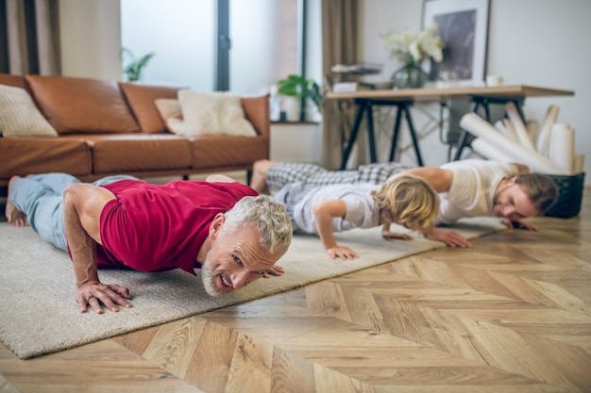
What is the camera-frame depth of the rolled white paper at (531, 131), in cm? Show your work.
Edge pixels: (536, 120), (533, 143)
Real span parallel to the image plane ≈ 17.1 cm
Apparent span = √((536 − 533)² + (143 − 120)²) = 23 px
Focal length ≈ 520 px
Depth = focal length × real span / apparent span = 520 × 17.1 / 23 = 386.6 cm
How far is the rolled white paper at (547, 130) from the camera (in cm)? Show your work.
Edge pixels: (553, 104), (542, 154)
Real span parallel to the image plane ≈ 34.0 cm
Apparent span = √((553 − 542)² + (154 − 104)²) = 51 px
Depth = focal length × real span / apparent span = 520 × 34.0 / 51 = 346.7 cm
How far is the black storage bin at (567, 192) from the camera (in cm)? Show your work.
Edge pixels: (565, 175), (565, 218)
Real span parallel to the image plane ≈ 26.0 cm
Apparent span = 218 − 175 = 43 px
Depth = focal length × real span / apparent span = 520 × 26.0 / 43 = 314.4 cm
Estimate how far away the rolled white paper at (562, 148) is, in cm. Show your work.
Edge pixels: (567, 124), (565, 171)
Real span parallel to the image plane ≈ 28.9 cm
Apparent span = √((567 − 565)² + (171 − 124)²) = 47 px
Depth = focal length × real span / apparent span = 520 × 28.9 / 47 = 319.7 cm
